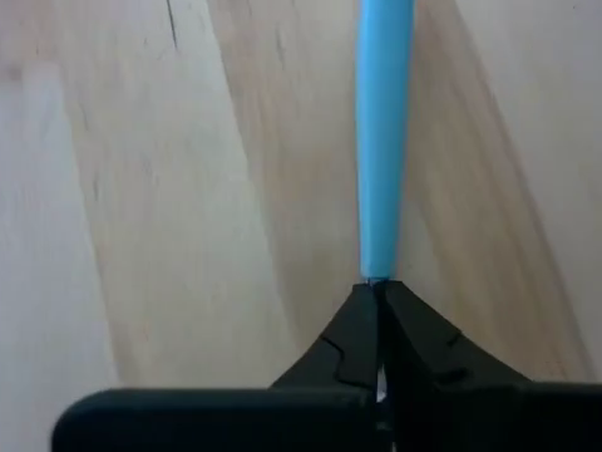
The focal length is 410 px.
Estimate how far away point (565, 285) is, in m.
0.10
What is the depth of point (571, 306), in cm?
10.5
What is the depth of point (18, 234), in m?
0.10
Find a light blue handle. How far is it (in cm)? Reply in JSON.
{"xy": [391, 29], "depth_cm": 10.6}
